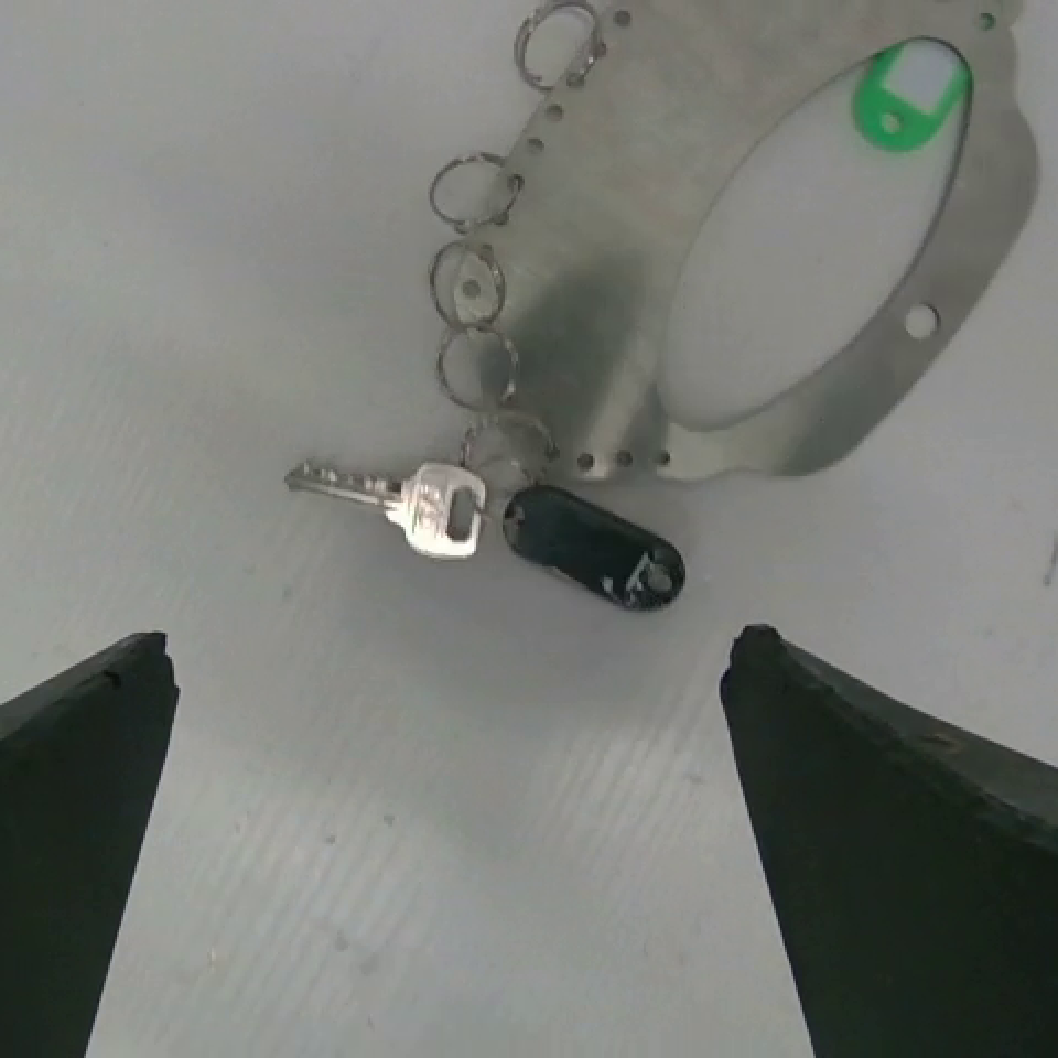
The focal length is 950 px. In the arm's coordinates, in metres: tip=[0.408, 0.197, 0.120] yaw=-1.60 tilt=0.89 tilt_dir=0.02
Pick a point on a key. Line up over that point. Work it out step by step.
Key: at (430, 501)
Going straight down, the gripper lands at: (476, 606)
Error right in the image ≈ -0.012 m
Error up in the image ≈ 0.028 m
Image right, in the arm's axes = (cos(yaw), sin(yaw)) = (cos(-1.60), sin(-1.60)) = (-0.029, -1.000)
Image up, in the arm's axes = (-sin(yaw), cos(yaw)) = (1.000, -0.029)
Move = error right × image right + error up × image up = -0.012 × (-0.029, -1.000) + 0.028 × (1.000, -0.029) = (0.028, 0.011) m
Target = tip + move = (0.408, 0.197) + (0.028, 0.011) = (0.436, 0.208) m
Distance to move = √(0.028² + 0.011²) = 0.030 m
Lined up before the move (within 0.02 m)? 0.030 ≥ 0.02, so no
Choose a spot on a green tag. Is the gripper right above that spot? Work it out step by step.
Green tag: at (898, 126)
Going straight down, the gripper lands at: (476, 606)
Error right in the image ≈ 0.108 m
Error up in the image ≈ 0.122 m
Image right, in the arm's axes = (cos(yaw), sin(yaw)) = (cos(-1.60), sin(-1.60)) = (-0.029, -1.000)
Image up, in the arm's axes = (-sin(yaw), cos(yaw)) = (1.000, -0.029)
Move = error right × image right + error up × image up = 0.108 × (-0.029, -1.000) + 0.122 × (1.000, -0.029) = (0.119, -0.112) m
Target = tip + move = (0.408, 0.197) + (0.119, -0.112) = (0.527, 0.085) m
Distance to move = √(0.119² + (-0.112)²) = 0.163 m
Lined up (within 0.02 m)? 0.163 ≥ 0.02, so no
